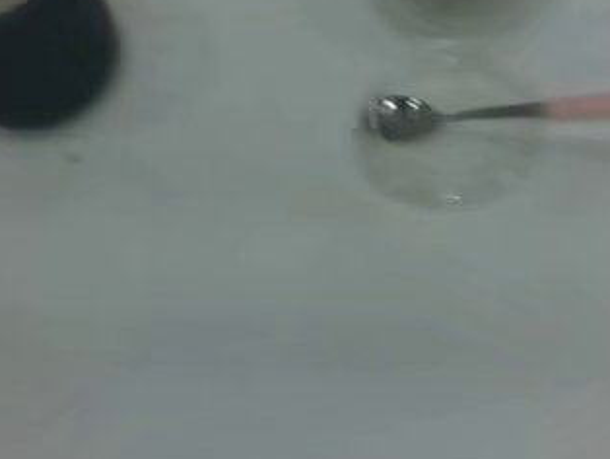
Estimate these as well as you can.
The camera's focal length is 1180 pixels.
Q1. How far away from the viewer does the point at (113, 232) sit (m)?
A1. 0.572 meters.

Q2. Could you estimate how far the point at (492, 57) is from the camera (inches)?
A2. The depth is 23.1 inches.

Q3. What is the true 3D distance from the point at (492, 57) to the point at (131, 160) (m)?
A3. They're about 0.186 meters apart.

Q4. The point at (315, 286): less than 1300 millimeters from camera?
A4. yes

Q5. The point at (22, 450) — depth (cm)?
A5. Looks like 52.5 centimeters.

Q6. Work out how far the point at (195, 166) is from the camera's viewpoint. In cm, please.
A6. Its depth is about 58.3 centimeters.

